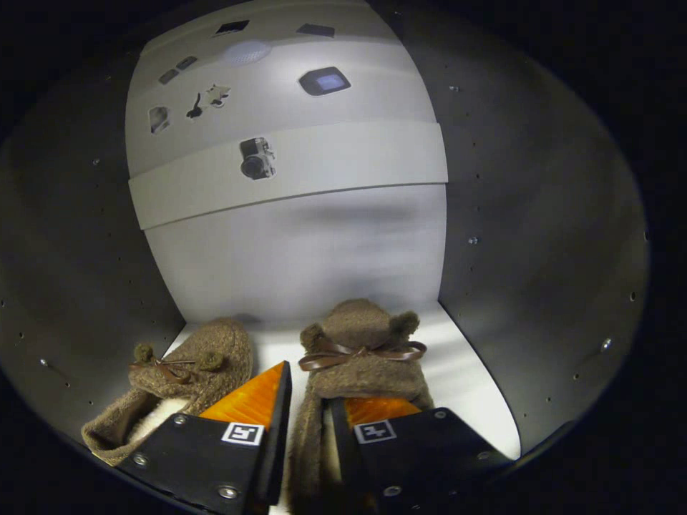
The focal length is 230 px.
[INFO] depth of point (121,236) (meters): 0.161
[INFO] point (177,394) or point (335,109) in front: point (177,394)
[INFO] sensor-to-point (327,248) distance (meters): 0.229
